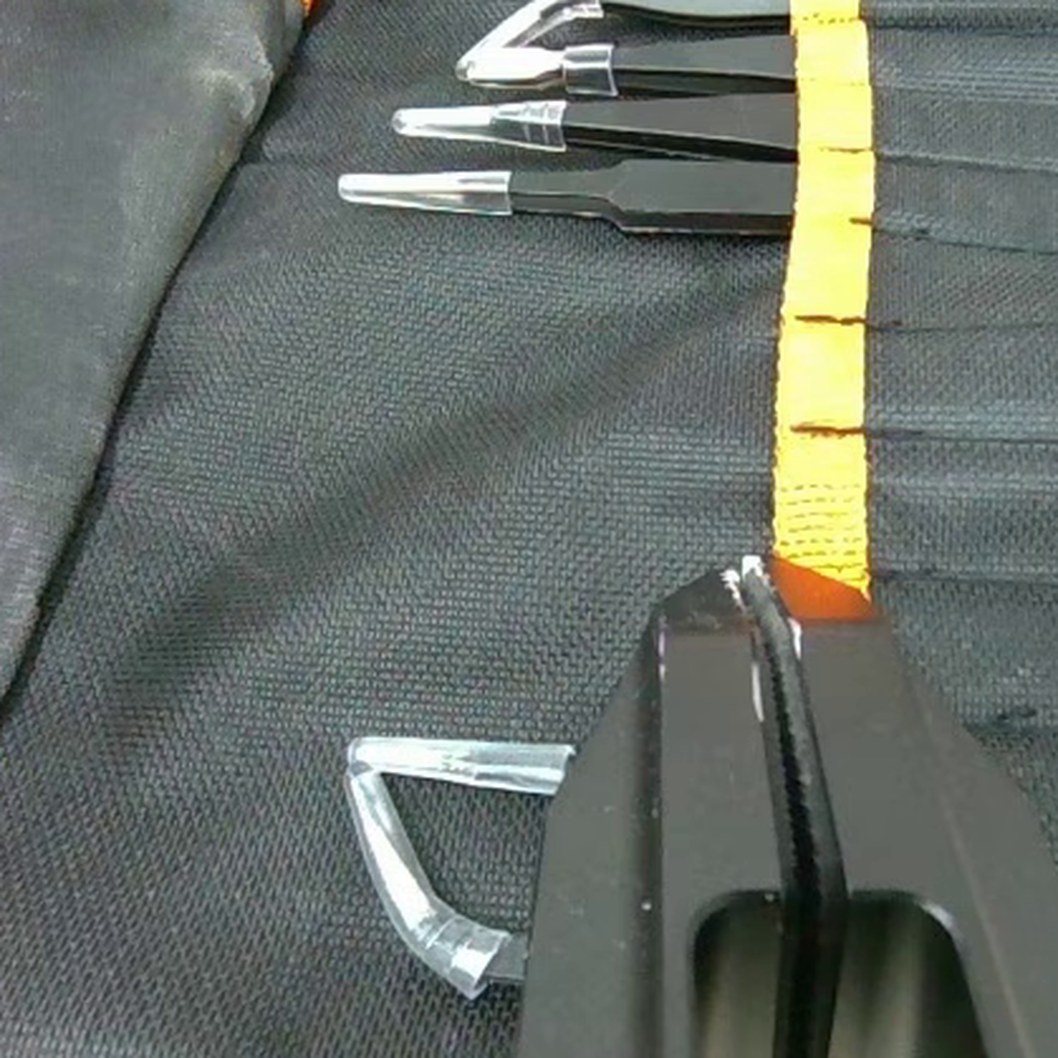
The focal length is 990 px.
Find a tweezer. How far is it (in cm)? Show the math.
Position in the image: (645, 195)
Opposite edges: (339, 184), (793, 200)
Size in the image = √((793 − 339)² + (200 − 184)²) = 454 px
Physical size ≈ 6.2 cm
Distance = focal length × physical size ÷ size in the image = 990 × 6.2 ÷ 454 = 13.5 cm
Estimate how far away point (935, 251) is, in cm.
12.2
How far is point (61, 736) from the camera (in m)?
0.103
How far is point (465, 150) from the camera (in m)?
0.142
